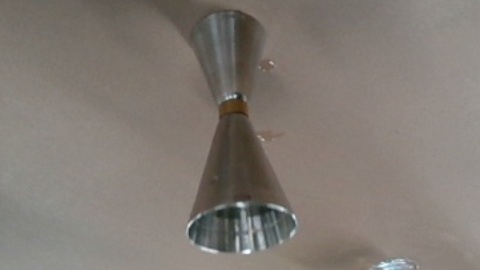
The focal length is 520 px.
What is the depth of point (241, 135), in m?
0.232
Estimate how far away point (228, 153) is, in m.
0.222
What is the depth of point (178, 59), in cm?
28.9
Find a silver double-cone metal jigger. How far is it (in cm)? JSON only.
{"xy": [255, 221], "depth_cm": 23.0}
